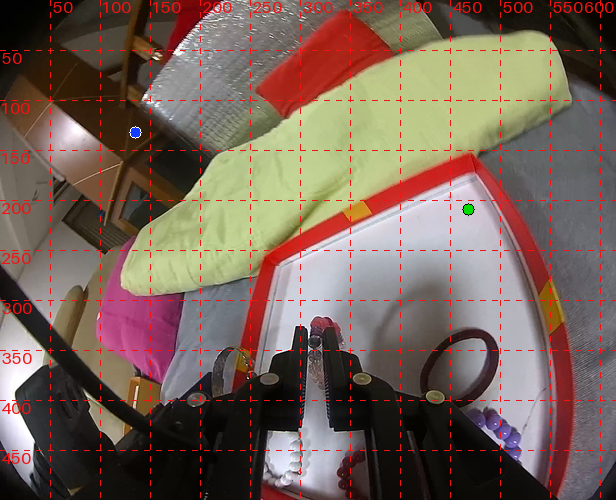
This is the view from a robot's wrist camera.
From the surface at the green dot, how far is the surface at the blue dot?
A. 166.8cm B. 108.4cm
B.
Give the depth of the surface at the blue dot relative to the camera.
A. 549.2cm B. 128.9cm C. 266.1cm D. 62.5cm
D.
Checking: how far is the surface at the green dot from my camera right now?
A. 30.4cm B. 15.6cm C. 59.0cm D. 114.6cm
B.
